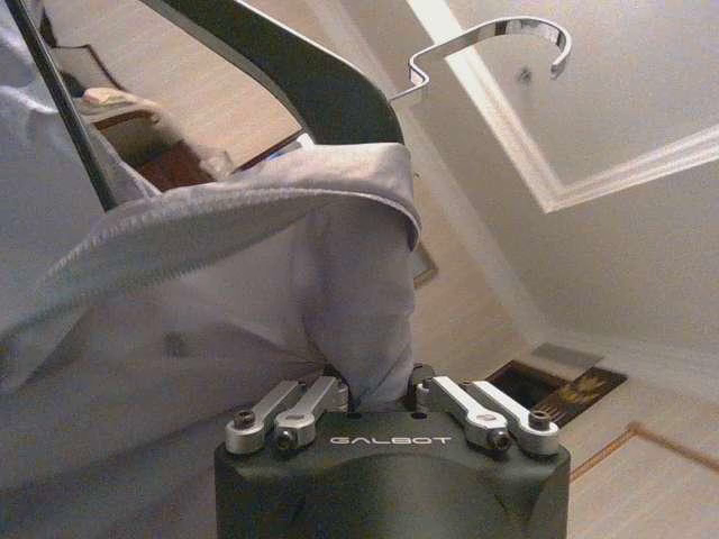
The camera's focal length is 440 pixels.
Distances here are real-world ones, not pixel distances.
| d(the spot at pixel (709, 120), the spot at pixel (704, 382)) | 1.25 m |
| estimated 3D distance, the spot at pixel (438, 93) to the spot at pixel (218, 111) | 1.73 m |
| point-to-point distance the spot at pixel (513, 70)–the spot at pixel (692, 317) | 1.55 m |
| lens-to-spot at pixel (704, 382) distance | 2.09 m |
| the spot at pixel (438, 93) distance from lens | 3.00 m |
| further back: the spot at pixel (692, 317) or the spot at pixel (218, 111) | the spot at pixel (218, 111) |
